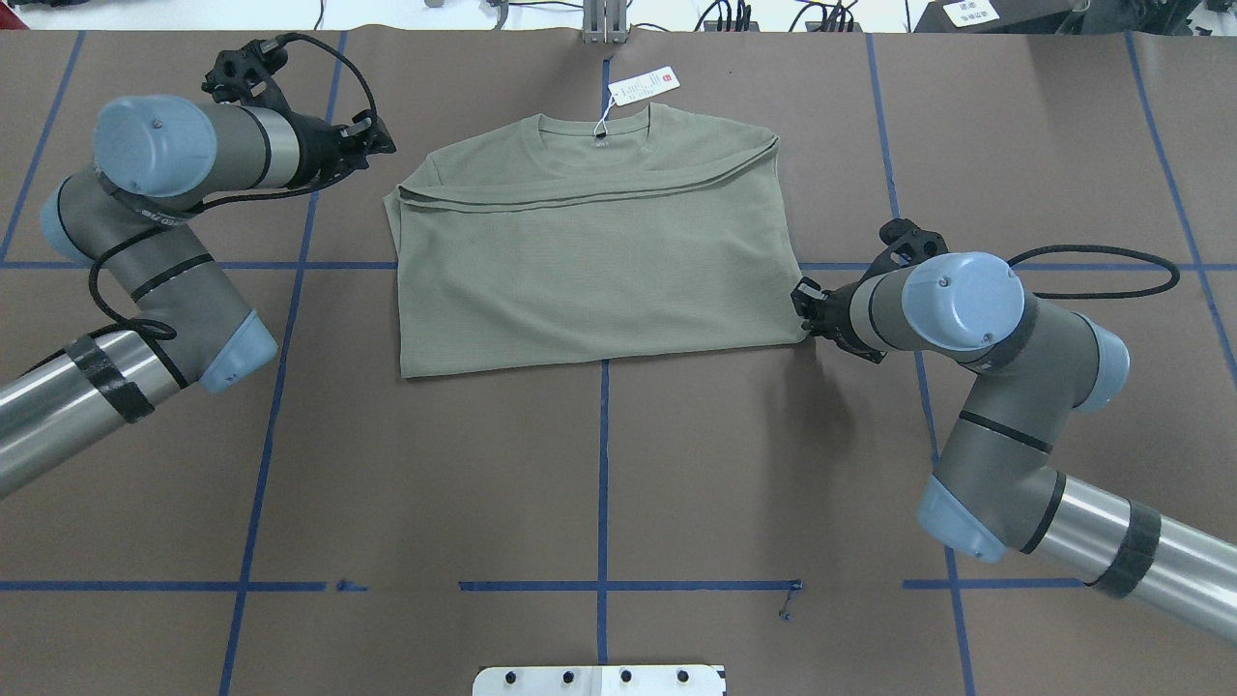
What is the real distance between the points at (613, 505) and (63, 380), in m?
0.526
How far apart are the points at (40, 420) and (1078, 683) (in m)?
1.017
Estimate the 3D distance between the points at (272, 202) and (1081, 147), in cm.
115.0
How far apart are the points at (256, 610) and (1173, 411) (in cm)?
110.6
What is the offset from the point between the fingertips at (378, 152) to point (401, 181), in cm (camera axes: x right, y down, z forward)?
-0.6, 1.0, 10.6
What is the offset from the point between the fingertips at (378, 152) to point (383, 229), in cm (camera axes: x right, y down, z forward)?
-2.5, 8.0, 8.6
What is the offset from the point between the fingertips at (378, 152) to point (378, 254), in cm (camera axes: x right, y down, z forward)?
-2.5, 11.6, 7.0
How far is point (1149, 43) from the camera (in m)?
1.039
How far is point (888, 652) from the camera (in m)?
0.736
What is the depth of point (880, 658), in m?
0.735
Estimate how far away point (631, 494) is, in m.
0.794
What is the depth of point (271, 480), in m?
0.793
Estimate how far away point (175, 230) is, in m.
0.594
